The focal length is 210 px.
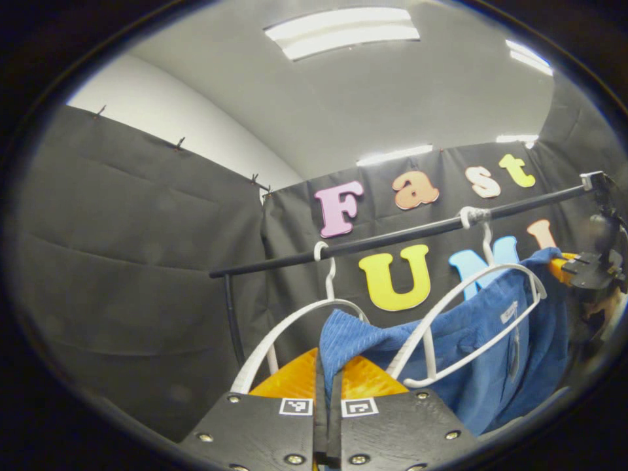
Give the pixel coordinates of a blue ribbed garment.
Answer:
(481, 384)

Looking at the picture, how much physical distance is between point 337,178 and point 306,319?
0.890 meters

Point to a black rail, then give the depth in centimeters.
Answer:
[393,239], 26.1 centimeters

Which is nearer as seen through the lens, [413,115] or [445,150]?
[445,150]

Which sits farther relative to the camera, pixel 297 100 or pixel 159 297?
pixel 297 100

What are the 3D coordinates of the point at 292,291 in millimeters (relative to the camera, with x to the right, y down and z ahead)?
(-106, 301, 958)

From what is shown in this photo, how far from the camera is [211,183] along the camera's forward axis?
102.8 centimetres

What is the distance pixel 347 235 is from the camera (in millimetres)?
1029

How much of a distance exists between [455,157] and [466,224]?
1092 mm

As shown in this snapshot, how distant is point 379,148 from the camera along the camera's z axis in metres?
2.494

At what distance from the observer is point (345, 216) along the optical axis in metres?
1.077

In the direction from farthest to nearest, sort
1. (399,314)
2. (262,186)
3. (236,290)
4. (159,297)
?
(262,186) → (236,290) → (399,314) → (159,297)

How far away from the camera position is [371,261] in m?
0.897

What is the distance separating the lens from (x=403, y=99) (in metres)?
1.607

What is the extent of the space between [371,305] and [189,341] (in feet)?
2.508

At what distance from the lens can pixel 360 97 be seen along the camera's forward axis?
1.673 meters

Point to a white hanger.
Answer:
(501, 307)

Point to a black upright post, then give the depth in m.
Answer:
(233, 320), 0.362 m

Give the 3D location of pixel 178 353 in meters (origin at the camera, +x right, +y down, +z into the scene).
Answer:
(-0.507, 0.483, 0.524)

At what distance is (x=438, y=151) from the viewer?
1004mm

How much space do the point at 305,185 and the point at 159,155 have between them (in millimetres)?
882
